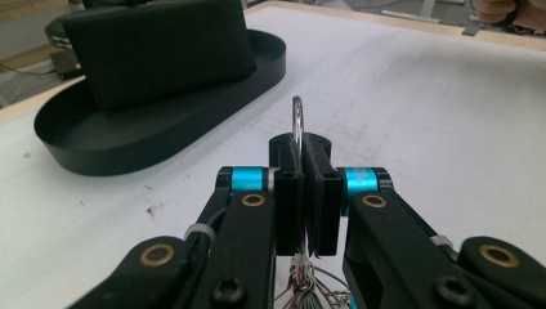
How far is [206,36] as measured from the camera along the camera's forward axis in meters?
0.325

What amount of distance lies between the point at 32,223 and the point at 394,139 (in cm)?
30.3

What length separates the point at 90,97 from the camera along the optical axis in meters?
0.316

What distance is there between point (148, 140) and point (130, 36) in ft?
0.460

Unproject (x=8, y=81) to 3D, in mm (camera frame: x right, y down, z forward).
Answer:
(-1730, -475, 1816)

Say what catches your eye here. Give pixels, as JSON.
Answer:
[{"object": "thin silver ring", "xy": [296, 122]}]

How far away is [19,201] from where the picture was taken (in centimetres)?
22.2

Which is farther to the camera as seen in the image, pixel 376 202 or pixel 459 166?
pixel 459 166

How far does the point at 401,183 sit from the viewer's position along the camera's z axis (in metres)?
0.221

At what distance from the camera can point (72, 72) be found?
71.57 inches

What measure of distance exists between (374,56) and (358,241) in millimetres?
385

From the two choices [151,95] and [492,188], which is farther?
[151,95]

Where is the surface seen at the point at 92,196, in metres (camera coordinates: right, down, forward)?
(-0.145, 0.034, 0.222)

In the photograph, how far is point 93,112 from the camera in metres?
0.314

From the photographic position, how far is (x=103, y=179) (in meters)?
0.236

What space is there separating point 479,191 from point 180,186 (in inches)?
9.19

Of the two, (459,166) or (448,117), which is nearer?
(459,166)

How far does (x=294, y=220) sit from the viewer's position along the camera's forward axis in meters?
0.086
